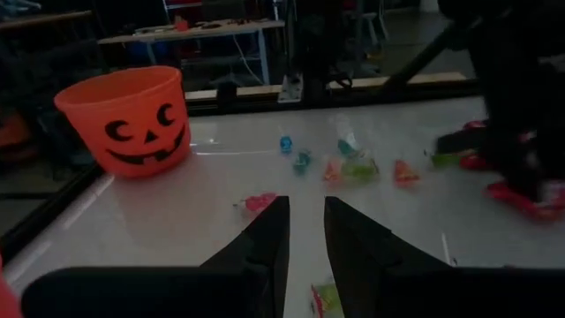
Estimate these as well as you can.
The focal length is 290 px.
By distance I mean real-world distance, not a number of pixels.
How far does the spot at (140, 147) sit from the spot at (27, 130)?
247.9 cm
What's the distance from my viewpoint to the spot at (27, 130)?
214.9 cm
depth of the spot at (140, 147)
40.4 cm
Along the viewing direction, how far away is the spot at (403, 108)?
56.5 cm
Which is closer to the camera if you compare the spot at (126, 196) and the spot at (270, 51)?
the spot at (126, 196)
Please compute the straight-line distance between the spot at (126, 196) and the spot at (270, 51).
282.9 cm
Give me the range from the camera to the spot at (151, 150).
41.3 cm
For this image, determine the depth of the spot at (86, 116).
36.3 cm
